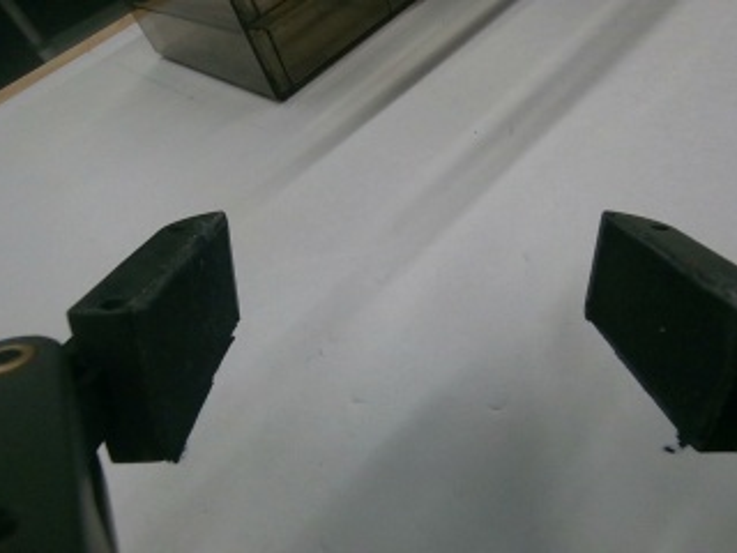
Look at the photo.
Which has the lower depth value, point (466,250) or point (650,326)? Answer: Point (650,326)
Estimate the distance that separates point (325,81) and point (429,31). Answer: About 2.3in
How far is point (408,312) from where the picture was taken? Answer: About 5.8in
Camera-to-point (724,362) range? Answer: About 2.8in
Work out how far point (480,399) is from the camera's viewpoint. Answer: About 4.9in
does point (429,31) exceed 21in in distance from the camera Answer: No
